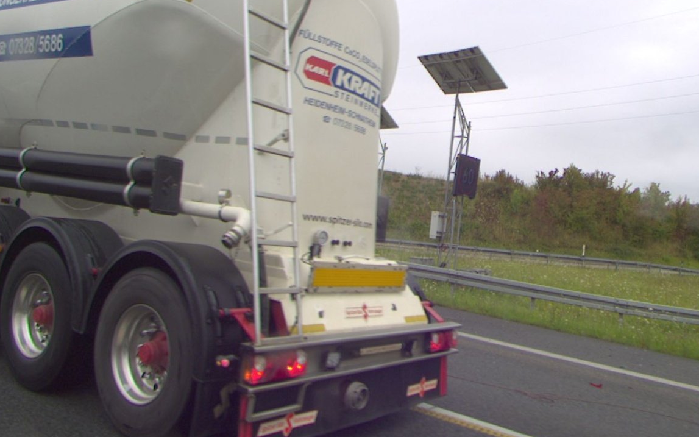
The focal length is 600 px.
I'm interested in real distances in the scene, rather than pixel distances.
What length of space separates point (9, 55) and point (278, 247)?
125 inches

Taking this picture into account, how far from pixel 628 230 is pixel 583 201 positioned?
191 inches

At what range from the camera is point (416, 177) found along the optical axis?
476cm

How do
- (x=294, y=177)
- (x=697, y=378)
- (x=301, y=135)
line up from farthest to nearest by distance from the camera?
1. (x=697, y=378)
2. (x=294, y=177)
3. (x=301, y=135)

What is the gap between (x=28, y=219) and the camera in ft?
17.1

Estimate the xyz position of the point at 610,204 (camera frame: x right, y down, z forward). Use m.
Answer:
(21.65, -1.13, 47.35)

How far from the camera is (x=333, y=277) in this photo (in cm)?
373

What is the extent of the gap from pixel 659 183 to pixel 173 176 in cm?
5141

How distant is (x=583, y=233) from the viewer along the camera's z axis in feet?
147

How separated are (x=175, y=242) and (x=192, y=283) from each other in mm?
1075

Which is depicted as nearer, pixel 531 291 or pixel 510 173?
pixel 531 291

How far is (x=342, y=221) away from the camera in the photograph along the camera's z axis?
3.99 meters

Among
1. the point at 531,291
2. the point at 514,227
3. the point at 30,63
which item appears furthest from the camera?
the point at 514,227

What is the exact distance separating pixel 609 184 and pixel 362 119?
50.3 meters

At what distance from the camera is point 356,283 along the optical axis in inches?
152

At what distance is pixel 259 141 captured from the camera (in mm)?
4135

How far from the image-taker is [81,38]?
14.8 ft

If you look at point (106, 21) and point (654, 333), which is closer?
point (106, 21)

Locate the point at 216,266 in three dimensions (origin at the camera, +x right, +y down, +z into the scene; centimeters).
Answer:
(-79, 28, 378)

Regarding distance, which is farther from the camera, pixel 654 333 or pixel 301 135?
pixel 654 333

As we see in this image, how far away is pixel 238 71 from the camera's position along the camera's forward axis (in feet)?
13.3

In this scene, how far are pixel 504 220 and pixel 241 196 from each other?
138ft

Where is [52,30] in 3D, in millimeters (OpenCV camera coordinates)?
(-2080, -1281, 4679)
